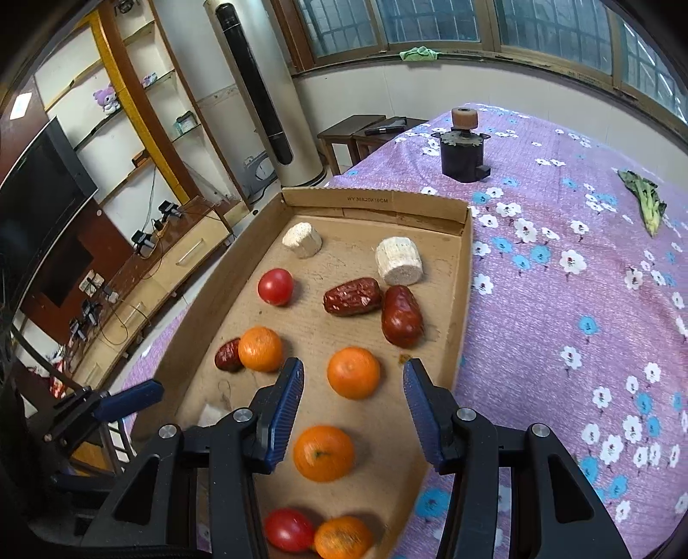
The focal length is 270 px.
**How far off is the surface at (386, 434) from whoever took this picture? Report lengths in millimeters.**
151 millimeters

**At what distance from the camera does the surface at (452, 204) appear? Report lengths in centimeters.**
21.5 centimeters

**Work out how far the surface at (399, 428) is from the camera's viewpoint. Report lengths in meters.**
0.152 meters

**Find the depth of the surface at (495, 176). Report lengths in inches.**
11.3 inches

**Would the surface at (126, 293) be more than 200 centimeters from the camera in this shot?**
No

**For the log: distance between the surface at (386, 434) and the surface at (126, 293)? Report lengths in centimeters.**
169.1 centimeters

